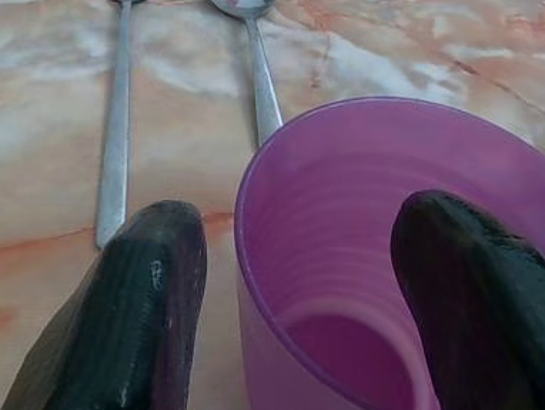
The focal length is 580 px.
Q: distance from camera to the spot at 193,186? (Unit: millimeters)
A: 216 mm
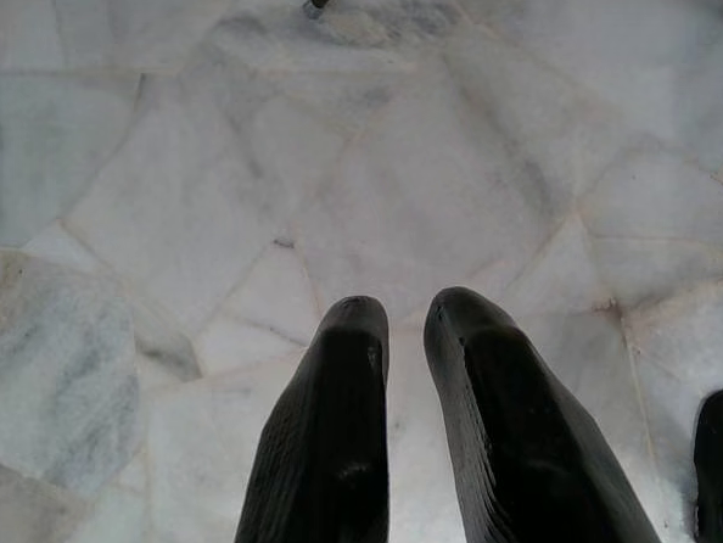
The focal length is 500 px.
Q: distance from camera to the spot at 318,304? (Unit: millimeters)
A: 727 mm
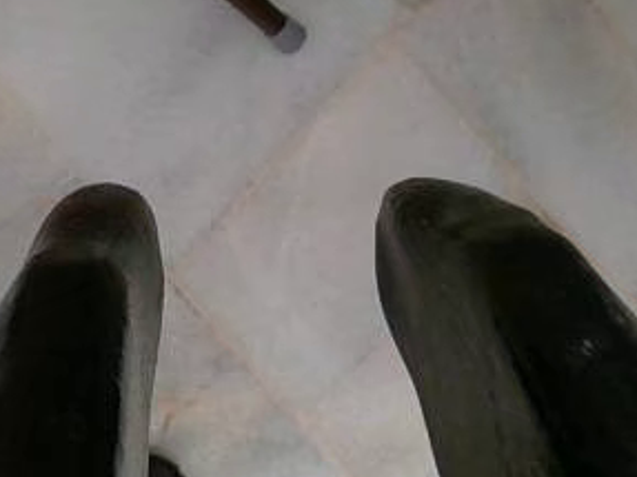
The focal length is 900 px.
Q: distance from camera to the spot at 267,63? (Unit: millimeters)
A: 732 mm
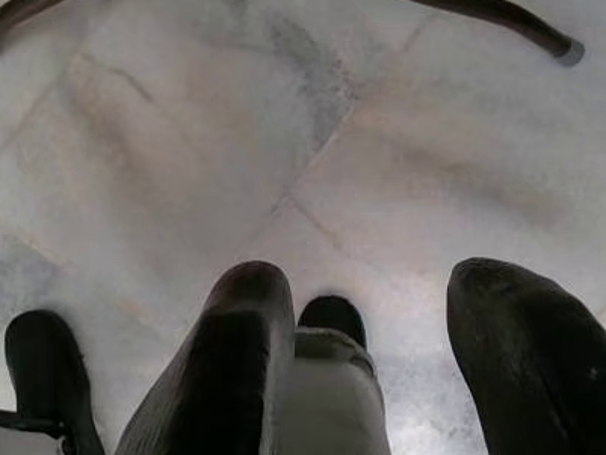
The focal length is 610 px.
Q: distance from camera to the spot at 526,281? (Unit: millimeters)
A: 84 mm
